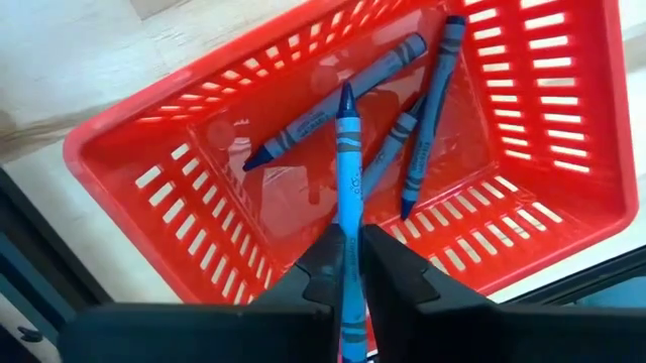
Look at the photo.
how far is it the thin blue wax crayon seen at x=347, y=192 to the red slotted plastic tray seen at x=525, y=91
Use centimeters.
8.4 cm
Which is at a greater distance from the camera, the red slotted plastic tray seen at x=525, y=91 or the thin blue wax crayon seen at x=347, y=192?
the red slotted plastic tray
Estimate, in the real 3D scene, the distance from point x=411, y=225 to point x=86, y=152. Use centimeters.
13.3 cm
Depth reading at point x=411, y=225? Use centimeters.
16.1 cm
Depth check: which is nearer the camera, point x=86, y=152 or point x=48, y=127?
point x=86, y=152
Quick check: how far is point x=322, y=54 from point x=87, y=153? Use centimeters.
9.3 cm
